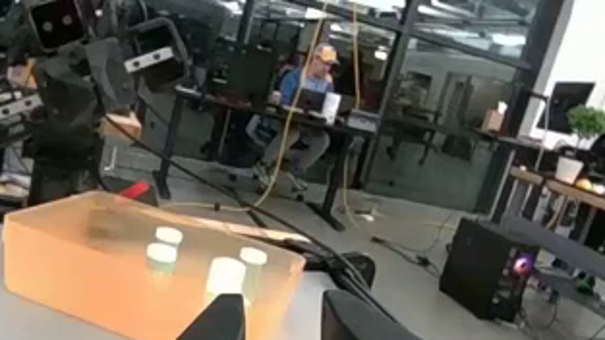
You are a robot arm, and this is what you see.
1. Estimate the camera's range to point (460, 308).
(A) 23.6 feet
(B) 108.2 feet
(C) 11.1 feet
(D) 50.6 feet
(C)
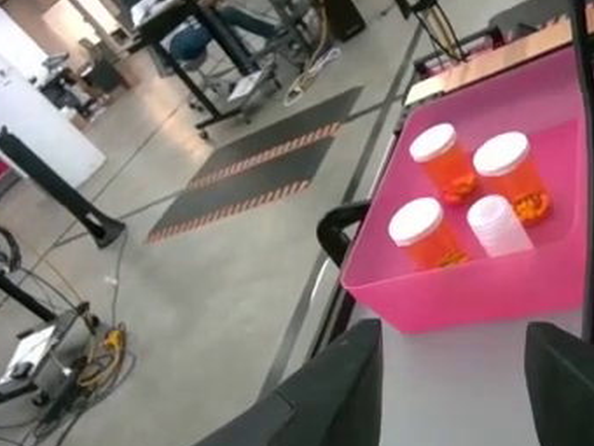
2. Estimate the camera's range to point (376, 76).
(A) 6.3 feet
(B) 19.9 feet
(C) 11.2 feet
(C)
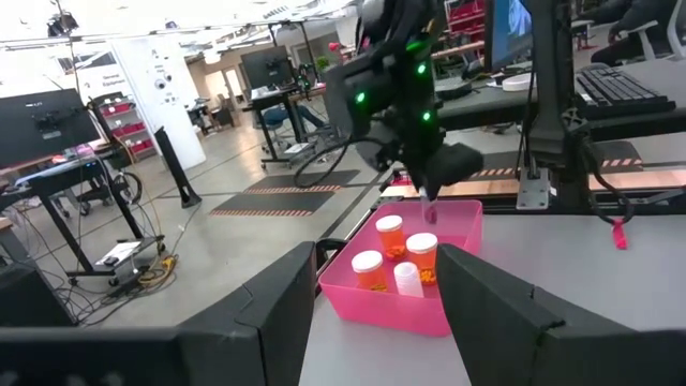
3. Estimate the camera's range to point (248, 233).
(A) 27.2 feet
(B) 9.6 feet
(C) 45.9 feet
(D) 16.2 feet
(B)
